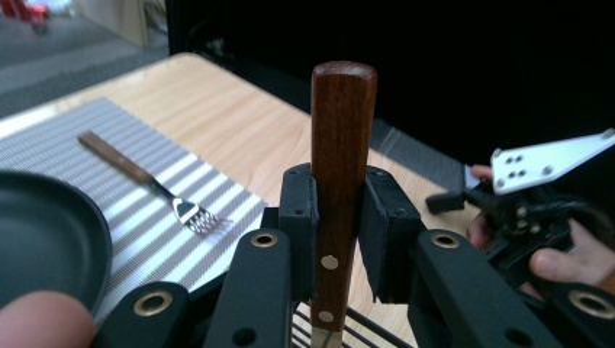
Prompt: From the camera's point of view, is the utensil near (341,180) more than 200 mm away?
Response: no

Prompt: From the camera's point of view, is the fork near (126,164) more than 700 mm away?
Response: no

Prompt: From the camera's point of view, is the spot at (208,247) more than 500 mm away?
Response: no

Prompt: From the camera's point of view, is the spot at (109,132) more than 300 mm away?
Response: yes

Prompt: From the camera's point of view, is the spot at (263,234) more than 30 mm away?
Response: yes

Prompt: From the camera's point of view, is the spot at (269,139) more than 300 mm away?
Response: yes

